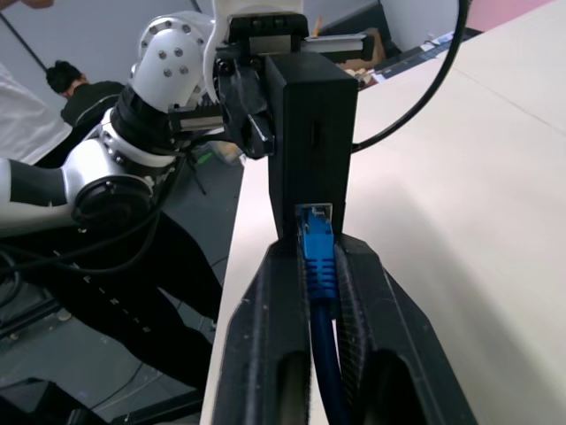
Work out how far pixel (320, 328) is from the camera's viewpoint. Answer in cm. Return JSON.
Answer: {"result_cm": 7.4}
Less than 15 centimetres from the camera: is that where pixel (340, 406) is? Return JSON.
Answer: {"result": true}
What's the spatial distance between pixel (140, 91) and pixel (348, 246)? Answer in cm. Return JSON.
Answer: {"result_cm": 22.1}
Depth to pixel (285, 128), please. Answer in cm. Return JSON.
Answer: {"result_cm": 8.7}
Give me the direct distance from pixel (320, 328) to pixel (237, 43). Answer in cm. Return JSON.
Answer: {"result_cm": 12.8}
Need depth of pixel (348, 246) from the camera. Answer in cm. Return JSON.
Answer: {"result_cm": 8.0}
